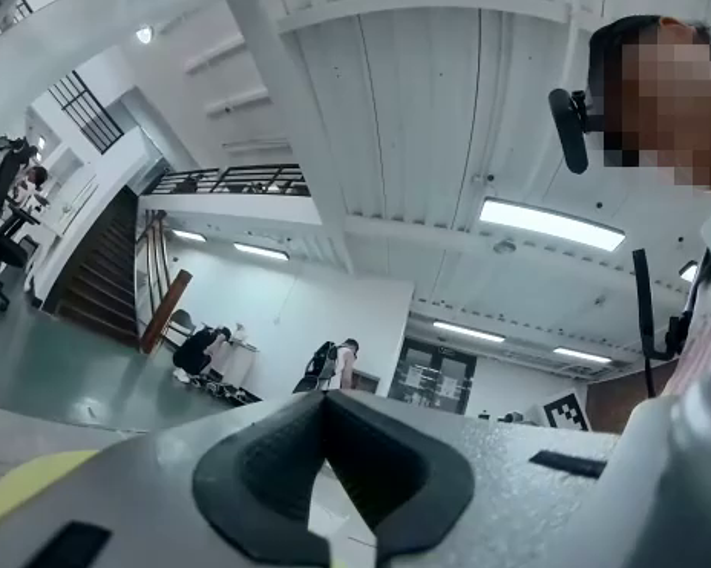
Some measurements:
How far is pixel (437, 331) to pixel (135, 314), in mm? It's about 5585 millimeters.
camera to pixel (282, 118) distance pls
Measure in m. The camera is 1.519 meters from pixel (282, 118).
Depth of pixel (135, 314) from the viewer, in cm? Around 240.6 centimeters.
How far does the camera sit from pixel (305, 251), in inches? Roughly 153.8 inches.
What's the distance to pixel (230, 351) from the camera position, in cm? Around 312.6 centimeters.
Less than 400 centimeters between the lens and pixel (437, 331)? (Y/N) N
